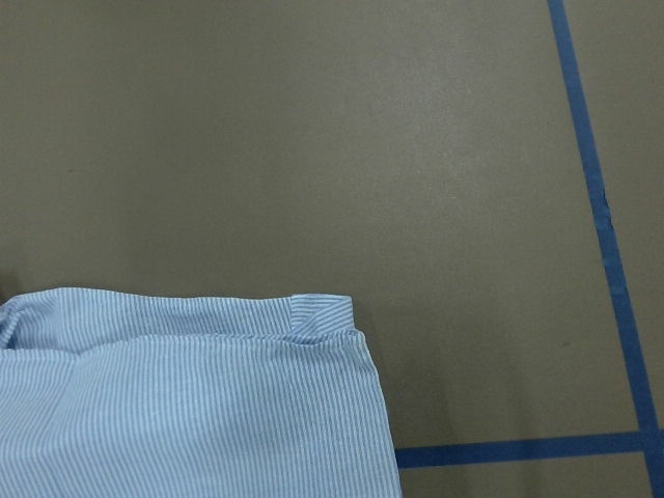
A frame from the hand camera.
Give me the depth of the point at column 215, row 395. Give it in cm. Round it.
I'd estimate 25 cm.
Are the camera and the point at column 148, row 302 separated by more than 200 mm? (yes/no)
Yes
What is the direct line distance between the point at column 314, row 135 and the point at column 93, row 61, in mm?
Approximately 166 mm.
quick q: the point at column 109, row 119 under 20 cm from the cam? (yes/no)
No
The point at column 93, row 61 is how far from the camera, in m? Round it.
About 0.33 m from the camera.
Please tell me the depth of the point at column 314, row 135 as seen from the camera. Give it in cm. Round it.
I'd say 30 cm.
